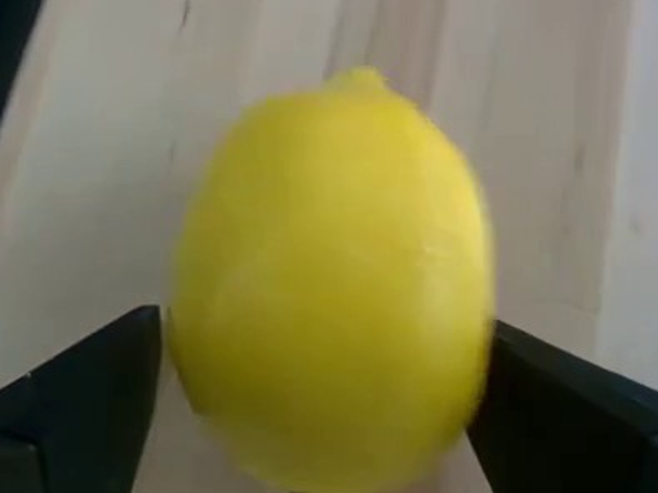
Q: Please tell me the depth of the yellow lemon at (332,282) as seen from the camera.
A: In this image, the depth of the yellow lemon at (332,282) is roughly 7.4cm.
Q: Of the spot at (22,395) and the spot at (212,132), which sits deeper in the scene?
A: Of the spot at (22,395) and the spot at (212,132), the one sitting further away is the spot at (212,132).
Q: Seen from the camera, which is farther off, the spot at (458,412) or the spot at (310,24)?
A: Comparing how far the spot at (458,412) and the spot at (310,24) are from the camera, the farther is the spot at (310,24).
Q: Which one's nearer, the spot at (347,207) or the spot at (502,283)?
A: Between the spot at (347,207) and the spot at (502,283), the one that comes first in depth is the spot at (347,207).
